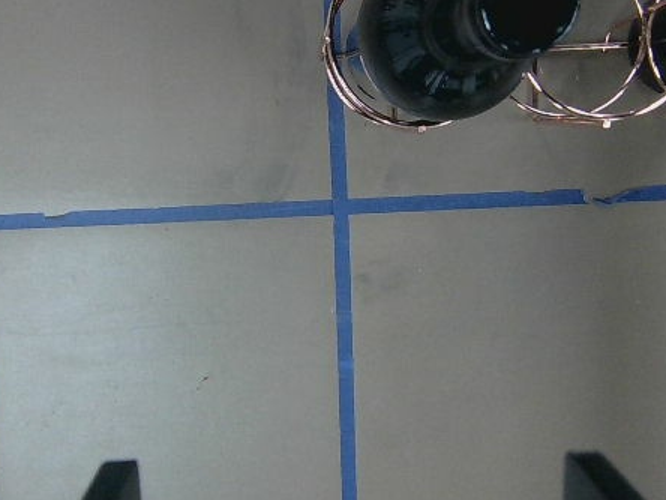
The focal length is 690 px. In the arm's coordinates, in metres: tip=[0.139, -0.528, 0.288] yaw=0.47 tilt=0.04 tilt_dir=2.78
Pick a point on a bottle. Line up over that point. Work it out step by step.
Bottle: pixel (458, 15)
Spot straight below the gripper: (328, 277)
Gap right in the image ~ 0.036 m
Gap up in the image ~ 0.114 m
Image right, in the arm's axes = (cos(yaw), sin(yaw)) = (cos(0.47), sin(0.47)) = (0.892, 0.453)
Image up, in the arm's axes = (-sin(yaw), cos(yaw)) = (-0.453, 0.892)
Move = gap right * image right + gap up * image up = 0.036 * (0.892, 0.453) + 0.114 * (-0.453, 0.892) = (-0.020, 0.118) m
Target = tip + move = (0.139, -0.528) + (-0.020, 0.118) = (0.119, -0.410) m
Distance to move = sqrt((-0.020)**2 + 0.118**2) = 0.120 m
Lined up already (within 0.02 m)? 0.120 >= 0.02, so no
